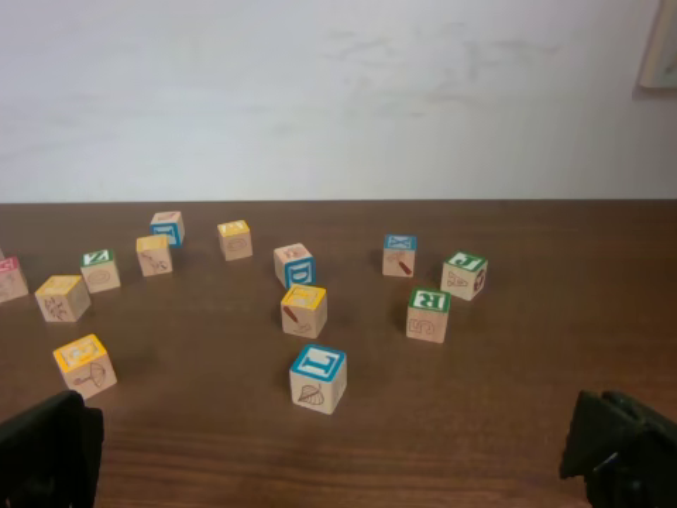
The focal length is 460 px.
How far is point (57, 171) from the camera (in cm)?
65.1
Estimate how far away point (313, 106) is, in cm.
58.4
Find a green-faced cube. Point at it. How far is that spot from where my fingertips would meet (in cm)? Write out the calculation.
Where the fingertips would meet: pixel (311, 420), depth ≈ 9.5 cm
Green-faced cube: pixel (464, 270), depth ≈ 42.4 cm
Forward = object depth − fingertip depth = 42.4 − 9.5 = 32.9 cm
Right of the fingertips ≈ 14.2 cm
Down from the fingertips ≈ -1.8 cm
Distance = √(forward² + right² + down²) = √(32.9² + 14.2² + (-1.8)²) = 35.9 cm
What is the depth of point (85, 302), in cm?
43.5
